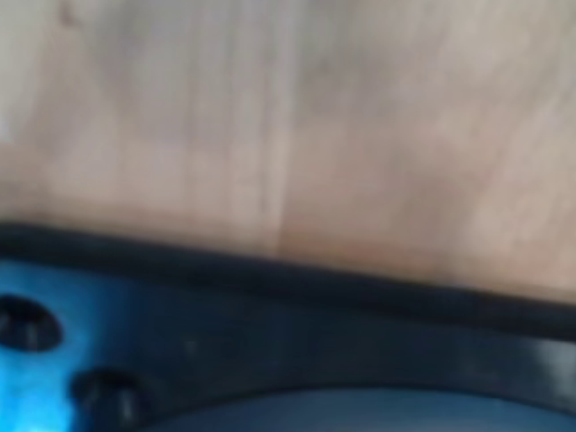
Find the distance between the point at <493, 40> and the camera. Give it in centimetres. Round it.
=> The camera is 11 cm from the point at <493, 40>.
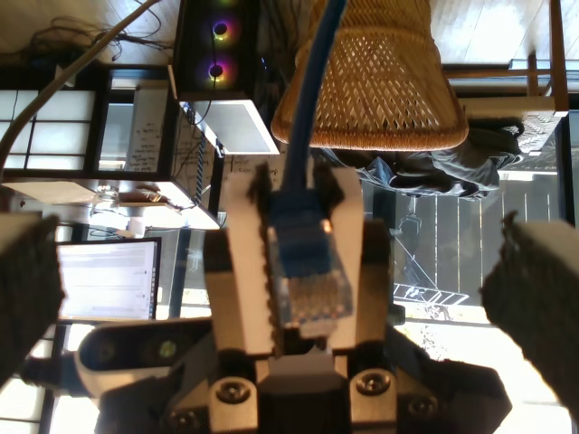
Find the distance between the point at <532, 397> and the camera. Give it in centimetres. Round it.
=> The camera is 255 cm from the point at <532, 397>.
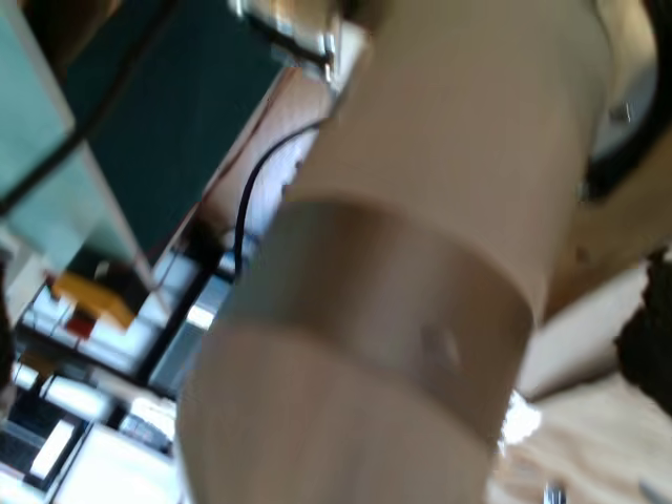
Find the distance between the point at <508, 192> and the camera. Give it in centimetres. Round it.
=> The camera is 19 cm from the point at <508, 192>.
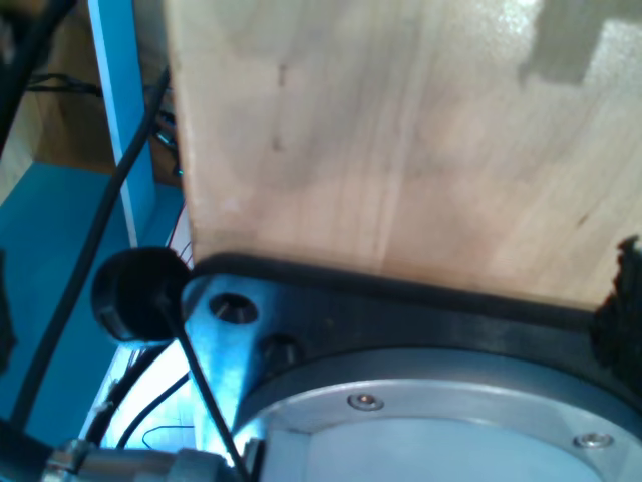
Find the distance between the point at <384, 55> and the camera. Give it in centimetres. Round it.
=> The camera is 10 cm from the point at <384, 55>.
